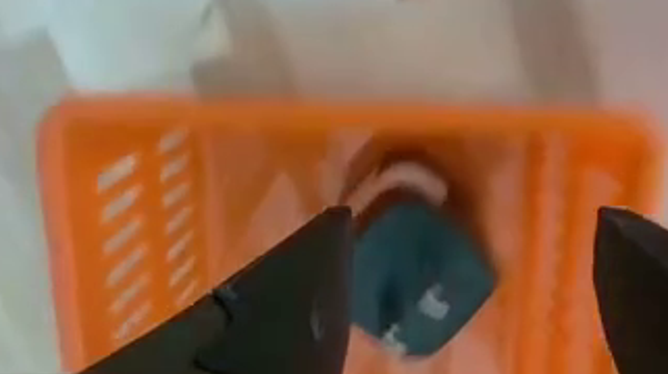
how much left or right till im lined up with the orange basket near <188, 179>
To be in line with the orange basket near <188, 179>, the fingertips should slide 7 centimetres to the left.
how far do I still have to push forward to be even with the orange basket near <188, 179>
Along the gripper's pointing direction, the orange basket near <188, 179> lies ahead of the fingertips by 6 centimetres.
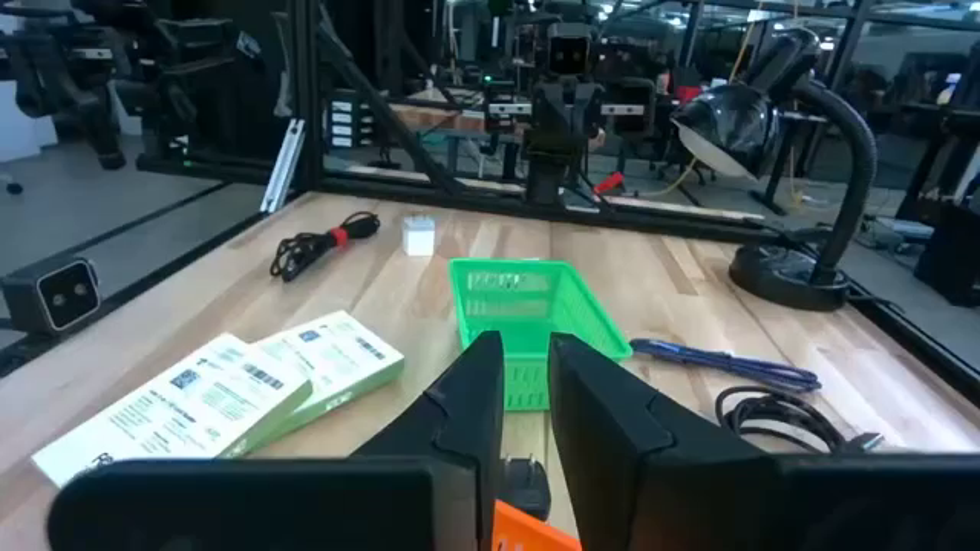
how far do I still have to push forward to be even with the green bin near <525, 299>
Along the gripper's pointing direction, the green bin near <525, 299> lies ahead of the fingertips by 32 centimetres.
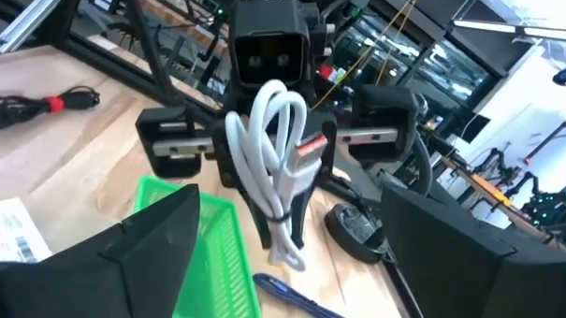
how far do I still have to push forward to be even with the green bin near <218, 295>
Along the gripper's pointing direction, the green bin near <218, 295> lies ahead of the fingertips by 13 centimetres.
